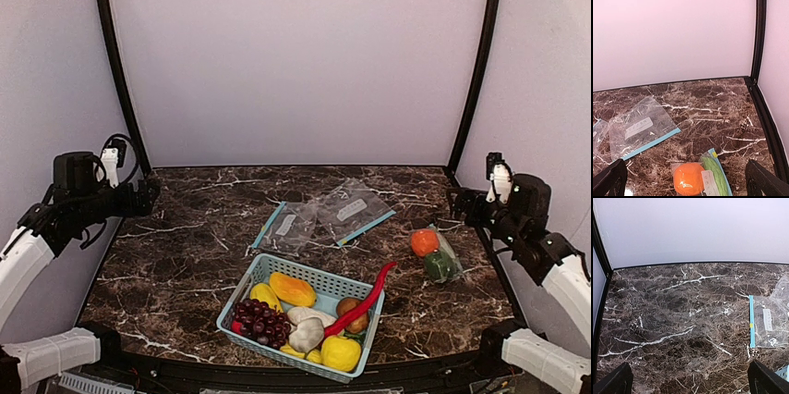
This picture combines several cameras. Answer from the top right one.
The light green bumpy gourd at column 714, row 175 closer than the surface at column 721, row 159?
yes

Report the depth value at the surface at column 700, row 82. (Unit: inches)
23 in

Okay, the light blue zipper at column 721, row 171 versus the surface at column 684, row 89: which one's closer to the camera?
the light blue zipper at column 721, row 171

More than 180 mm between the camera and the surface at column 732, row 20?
yes

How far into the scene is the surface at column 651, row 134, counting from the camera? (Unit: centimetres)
40 cm

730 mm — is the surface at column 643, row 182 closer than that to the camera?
yes

